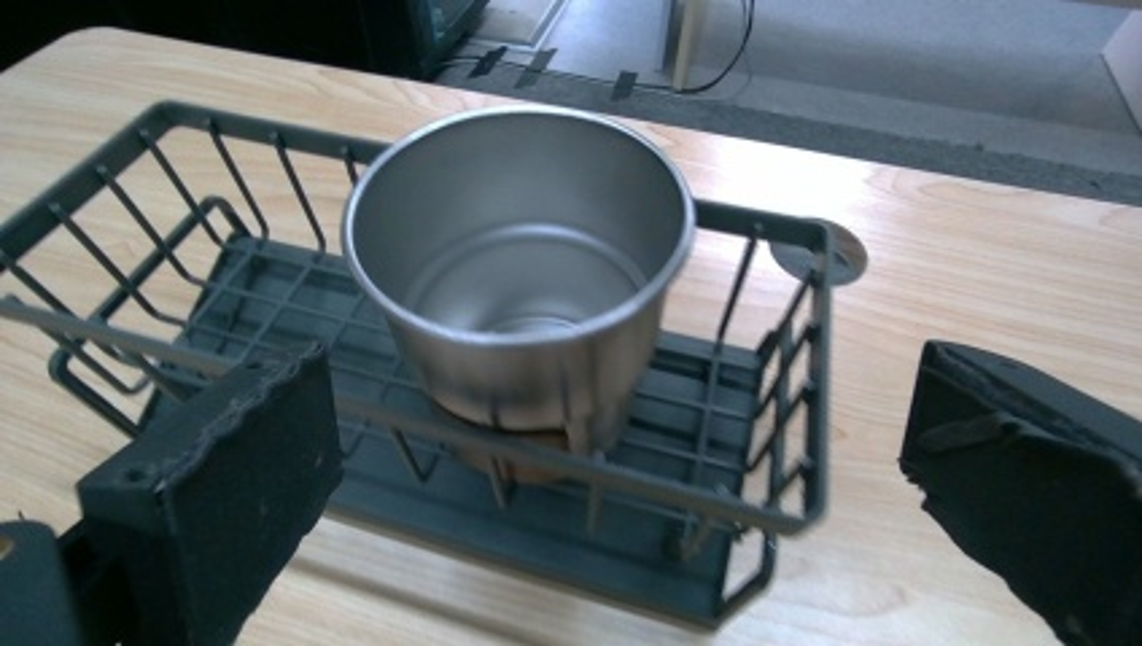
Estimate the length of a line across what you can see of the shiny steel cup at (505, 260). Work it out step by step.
True size: about 8.3 cm
Opposite edges: (450, 410), (562, 110)
Apparent size = sqrt((562 - 450)^2 + (410 - 110)^2) = 320 px
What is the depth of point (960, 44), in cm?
165.5
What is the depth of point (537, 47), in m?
1.652
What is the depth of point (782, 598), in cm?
20.3
